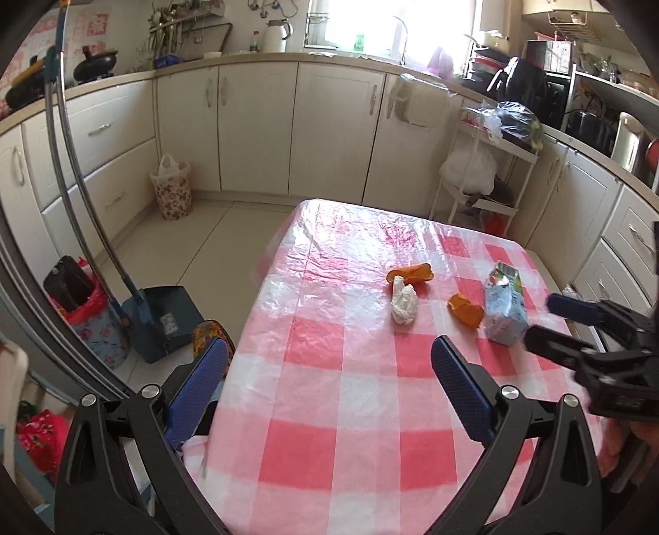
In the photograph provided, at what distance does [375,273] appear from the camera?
332mm

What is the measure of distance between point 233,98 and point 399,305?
1137 mm

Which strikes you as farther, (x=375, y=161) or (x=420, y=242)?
(x=375, y=161)

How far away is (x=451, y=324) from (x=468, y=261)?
6.22 inches

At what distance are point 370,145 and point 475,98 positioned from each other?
1.836 feet

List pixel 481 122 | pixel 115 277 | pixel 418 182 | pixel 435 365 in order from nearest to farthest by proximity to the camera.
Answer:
pixel 435 365, pixel 481 122, pixel 115 277, pixel 418 182

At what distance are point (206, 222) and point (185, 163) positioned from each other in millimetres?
344

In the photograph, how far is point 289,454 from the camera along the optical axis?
153 mm

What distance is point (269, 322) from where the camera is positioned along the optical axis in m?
0.250

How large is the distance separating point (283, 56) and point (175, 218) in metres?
0.929

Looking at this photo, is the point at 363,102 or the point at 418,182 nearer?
the point at 363,102

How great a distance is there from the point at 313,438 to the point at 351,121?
1.118 meters

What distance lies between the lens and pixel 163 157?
3.091 ft

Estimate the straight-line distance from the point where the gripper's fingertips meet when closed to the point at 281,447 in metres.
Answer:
0.113

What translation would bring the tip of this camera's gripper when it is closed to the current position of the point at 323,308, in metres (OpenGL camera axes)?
(-0.004, -0.011, -0.145)

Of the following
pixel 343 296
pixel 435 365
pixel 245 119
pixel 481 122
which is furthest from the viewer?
pixel 245 119

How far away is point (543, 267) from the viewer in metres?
0.721

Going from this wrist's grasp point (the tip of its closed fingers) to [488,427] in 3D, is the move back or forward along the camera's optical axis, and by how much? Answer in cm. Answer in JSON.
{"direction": "back", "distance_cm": 7.5}

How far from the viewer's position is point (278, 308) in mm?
266

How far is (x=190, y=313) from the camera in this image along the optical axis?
2.358ft

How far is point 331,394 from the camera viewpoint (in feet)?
0.658

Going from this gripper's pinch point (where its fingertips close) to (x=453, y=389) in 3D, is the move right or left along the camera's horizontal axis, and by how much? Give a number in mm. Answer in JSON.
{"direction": "right", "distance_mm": 50}

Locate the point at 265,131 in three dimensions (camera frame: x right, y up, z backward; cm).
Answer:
(-28.5, 62.1, -102.0)

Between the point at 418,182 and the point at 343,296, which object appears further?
the point at 418,182

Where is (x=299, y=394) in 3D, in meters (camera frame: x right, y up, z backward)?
(-0.024, -0.109, -0.196)

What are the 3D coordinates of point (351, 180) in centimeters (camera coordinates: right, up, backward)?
(11.4, 41.3, -115.5)

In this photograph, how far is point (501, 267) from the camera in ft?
1.033
